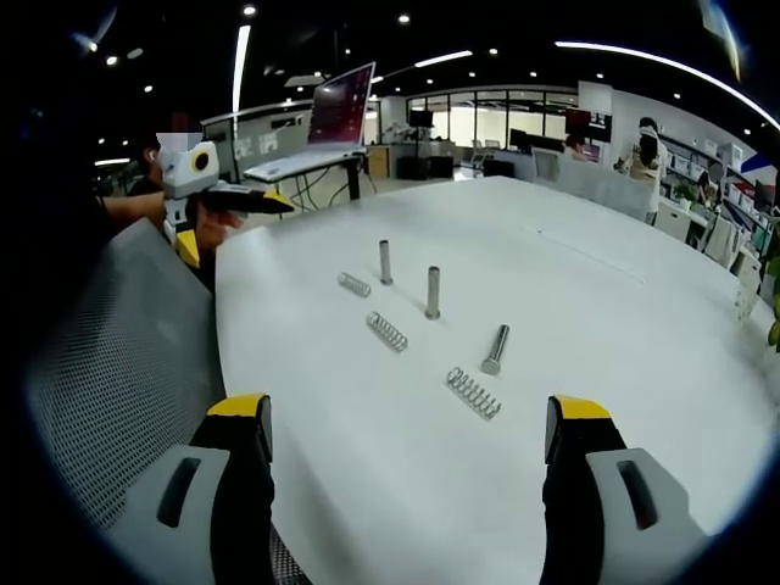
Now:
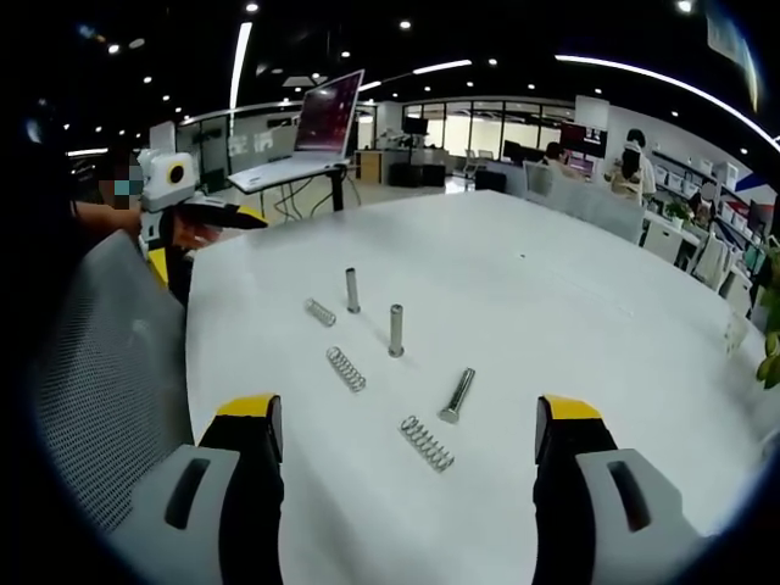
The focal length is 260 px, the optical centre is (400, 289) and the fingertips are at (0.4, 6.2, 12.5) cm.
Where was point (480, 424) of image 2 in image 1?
[520, 374]
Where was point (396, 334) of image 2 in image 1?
[433, 297]
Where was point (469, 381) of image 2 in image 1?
[504, 336]
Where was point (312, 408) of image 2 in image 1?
[356, 370]
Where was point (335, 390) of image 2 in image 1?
[377, 352]
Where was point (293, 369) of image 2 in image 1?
[332, 338]
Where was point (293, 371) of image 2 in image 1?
[332, 340]
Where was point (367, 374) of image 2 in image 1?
[408, 335]
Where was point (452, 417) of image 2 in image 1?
[494, 368]
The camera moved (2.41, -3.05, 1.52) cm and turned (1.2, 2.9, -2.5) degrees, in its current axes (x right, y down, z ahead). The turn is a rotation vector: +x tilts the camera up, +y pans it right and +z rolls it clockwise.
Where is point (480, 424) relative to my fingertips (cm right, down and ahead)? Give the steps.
Match in image 1: (520, 374)
Lens distortion: too large to triangulate
Estimated depth ≈ 19.2 cm
Right of the camera ≈ 6.8 cm
Down from the camera ≈ 11.5 cm
Offset = (right, down, depth) - fingertips = (6.8, 11.5, 19.2) - (0.4, 6.2, 12.5) = (6.4, 5.3, 6.7) cm
Between the fingers? no
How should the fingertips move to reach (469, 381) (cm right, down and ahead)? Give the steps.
Match in image 1: (504, 336)
Lens distortion: too large to triangulate
Estimated depth ≈ 22.5 cm
Right of the camera ≈ 6.4 cm
Down from the camera ≈ 8.6 cm
Offset = (right, down, depth) - fingertips = (6.4, 8.6, 22.5) - (0.4, 6.2, 12.5) = (6.0, 2.4, 10.0) cm
Between the fingers? no
